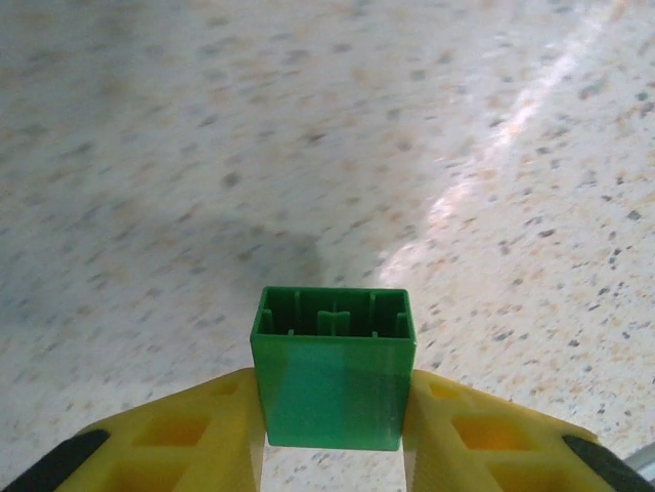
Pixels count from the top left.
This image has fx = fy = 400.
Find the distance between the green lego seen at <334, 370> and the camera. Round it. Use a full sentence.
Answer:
The green lego seen at <334, 370> is at a depth of 8 cm.
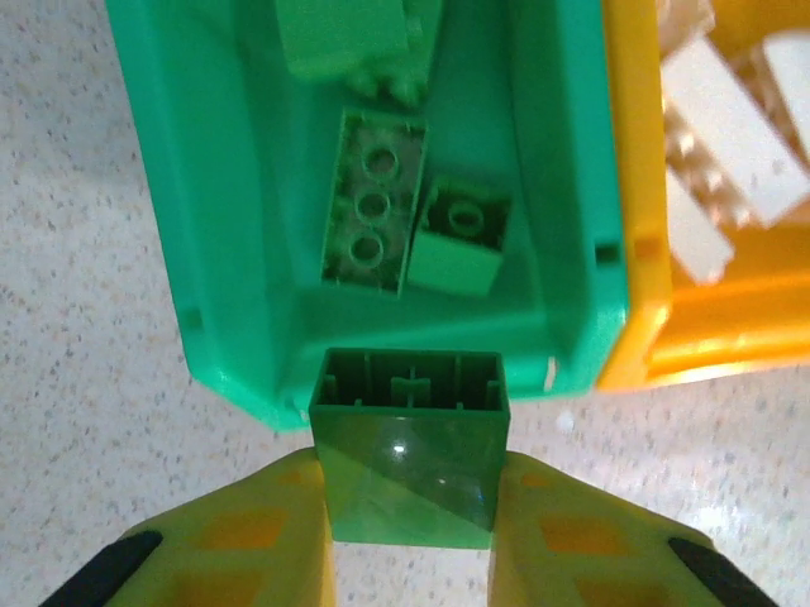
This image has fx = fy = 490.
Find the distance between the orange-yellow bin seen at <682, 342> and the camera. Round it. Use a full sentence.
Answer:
The orange-yellow bin seen at <682, 342> is at a depth of 16 cm.
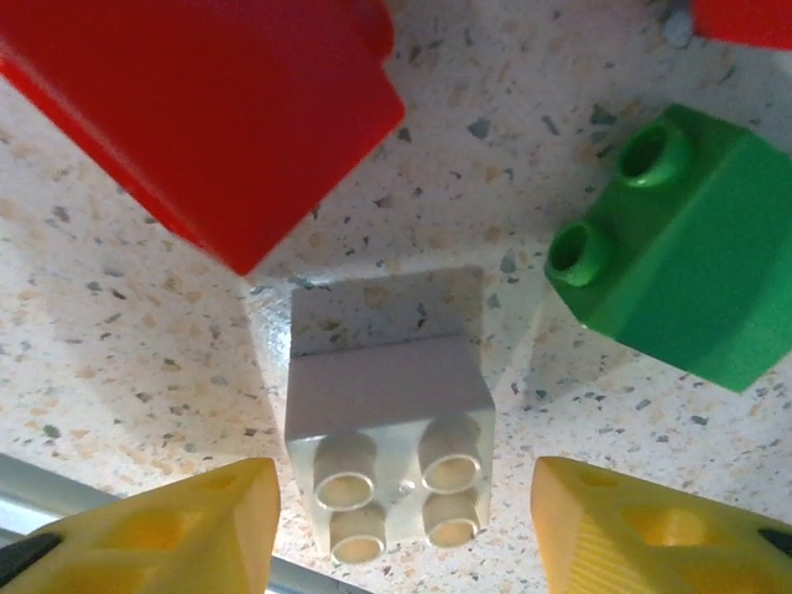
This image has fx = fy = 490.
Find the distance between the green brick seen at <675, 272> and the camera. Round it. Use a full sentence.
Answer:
The green brick seen at <675, 272> is at a depth of 7 cm.
